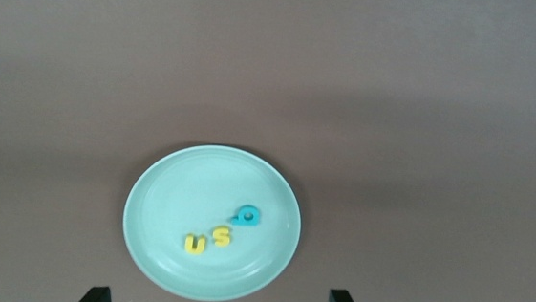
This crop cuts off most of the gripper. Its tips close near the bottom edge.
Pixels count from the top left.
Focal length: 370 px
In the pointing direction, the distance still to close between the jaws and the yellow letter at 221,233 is 0.267 m.
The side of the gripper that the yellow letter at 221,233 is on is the left.
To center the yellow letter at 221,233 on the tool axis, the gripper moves 0.018 m to the left and 0.055 m down.
